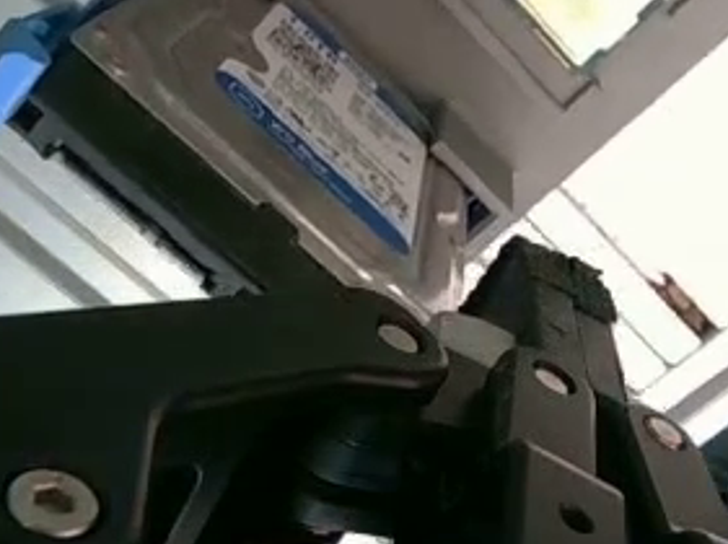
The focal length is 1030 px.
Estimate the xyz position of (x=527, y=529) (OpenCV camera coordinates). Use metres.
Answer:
(0.014, 0.023, 0.088)

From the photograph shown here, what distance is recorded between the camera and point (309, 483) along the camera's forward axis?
111mm

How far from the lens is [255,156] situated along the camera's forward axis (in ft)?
0.708

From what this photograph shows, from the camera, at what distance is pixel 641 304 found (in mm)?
375

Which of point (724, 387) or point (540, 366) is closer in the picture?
point (540, 366)

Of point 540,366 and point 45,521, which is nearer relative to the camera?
point 45,521

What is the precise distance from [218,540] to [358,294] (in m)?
0.032

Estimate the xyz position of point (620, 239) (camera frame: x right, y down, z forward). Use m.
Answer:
(0.093, -0.012, 0.366)

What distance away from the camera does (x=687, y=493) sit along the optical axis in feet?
0.379

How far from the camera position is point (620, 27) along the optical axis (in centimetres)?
31.5

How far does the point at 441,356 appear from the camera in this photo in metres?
0.116

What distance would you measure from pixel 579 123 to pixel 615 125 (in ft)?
0.041

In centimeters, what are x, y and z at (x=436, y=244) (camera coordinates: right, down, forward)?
(1.9, -0.7, 26.5)

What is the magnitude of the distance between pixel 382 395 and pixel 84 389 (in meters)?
0.032

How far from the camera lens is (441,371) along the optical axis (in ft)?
0.374

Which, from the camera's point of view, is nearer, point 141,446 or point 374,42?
point 141,446

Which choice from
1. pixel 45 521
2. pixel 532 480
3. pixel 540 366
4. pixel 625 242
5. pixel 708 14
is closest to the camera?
pixel 45 521

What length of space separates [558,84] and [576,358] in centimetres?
20.3

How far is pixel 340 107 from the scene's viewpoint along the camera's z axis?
28.0cm

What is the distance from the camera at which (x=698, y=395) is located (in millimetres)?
390

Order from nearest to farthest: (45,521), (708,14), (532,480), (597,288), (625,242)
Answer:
1. (45,521)
2. (532,480)
3. (597,288)
4. (708,14)
5. (625,242)

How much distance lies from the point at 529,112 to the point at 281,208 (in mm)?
155

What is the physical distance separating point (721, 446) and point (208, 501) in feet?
4.495
